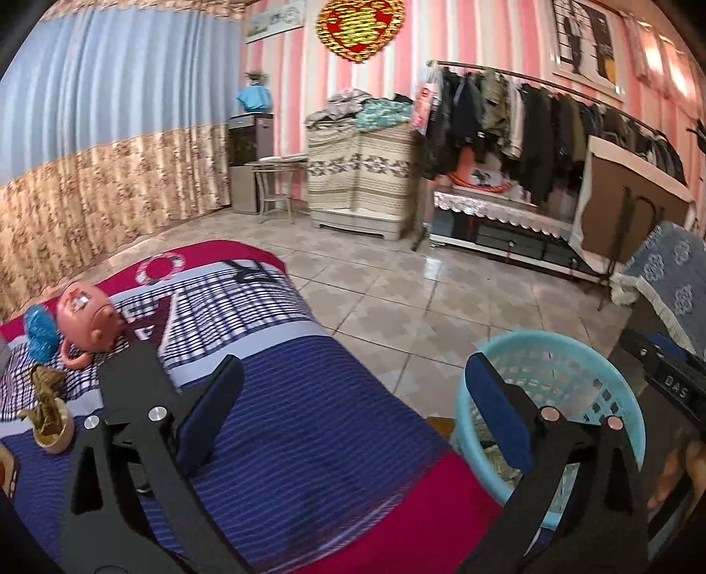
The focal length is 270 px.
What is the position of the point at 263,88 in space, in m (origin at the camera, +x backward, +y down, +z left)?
(-2.104, -1.915, 0.888)

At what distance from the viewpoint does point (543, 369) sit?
0.943 feet

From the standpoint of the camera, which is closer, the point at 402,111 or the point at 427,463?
the point at 427,463

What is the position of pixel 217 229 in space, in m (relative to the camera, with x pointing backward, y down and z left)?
(-2.132, -0.445, 1.173)

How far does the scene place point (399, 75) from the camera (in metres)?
1.726

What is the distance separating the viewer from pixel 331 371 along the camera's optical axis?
23.2 cm

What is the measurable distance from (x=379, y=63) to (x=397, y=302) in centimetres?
196.8

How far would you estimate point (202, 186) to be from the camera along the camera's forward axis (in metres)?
2.336

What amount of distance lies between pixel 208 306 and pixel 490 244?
1826mm

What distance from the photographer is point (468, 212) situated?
1.676 metres

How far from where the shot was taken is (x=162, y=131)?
5.607 ft

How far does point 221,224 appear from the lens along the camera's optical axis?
223.9 centimetres

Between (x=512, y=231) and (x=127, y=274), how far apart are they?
76.78 inches

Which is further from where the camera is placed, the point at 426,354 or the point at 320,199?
the point at 320,199

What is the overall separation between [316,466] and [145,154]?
8.627 ft

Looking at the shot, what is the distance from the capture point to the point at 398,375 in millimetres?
860

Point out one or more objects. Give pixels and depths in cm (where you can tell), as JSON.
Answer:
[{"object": "bed", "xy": [282, 397], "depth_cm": 20.0}, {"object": "crumpled brown scrap", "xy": [44, 399]}]

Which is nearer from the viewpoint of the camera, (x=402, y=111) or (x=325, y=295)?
(x=325, y=295)
